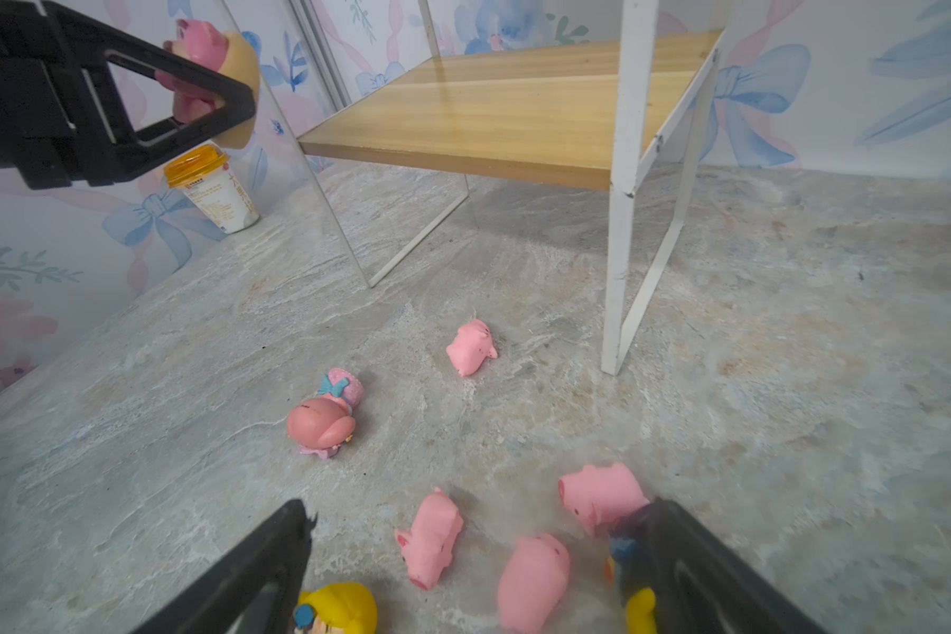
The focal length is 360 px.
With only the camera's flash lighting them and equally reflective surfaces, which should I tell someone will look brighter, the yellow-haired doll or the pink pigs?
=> The yellow-haired doll
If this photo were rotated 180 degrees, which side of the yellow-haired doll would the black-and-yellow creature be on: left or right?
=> Left
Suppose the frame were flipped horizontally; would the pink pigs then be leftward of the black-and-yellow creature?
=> No
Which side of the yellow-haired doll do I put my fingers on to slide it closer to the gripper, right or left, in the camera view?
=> Left
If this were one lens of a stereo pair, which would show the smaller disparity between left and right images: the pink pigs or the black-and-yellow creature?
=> The pink pigs
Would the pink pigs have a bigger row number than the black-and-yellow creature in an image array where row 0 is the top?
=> No
